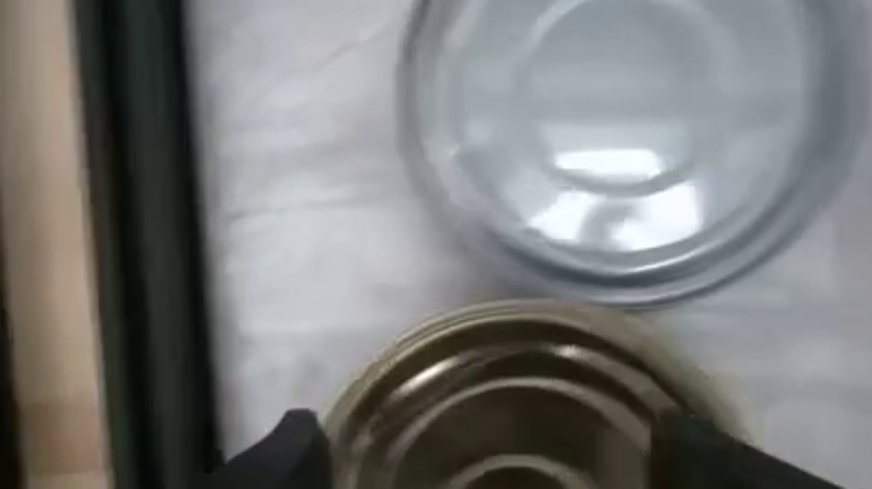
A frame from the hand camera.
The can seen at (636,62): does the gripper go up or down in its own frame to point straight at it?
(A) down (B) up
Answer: B
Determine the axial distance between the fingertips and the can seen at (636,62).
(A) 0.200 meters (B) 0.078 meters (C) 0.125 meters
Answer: B
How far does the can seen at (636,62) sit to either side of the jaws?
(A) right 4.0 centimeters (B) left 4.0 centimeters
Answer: A
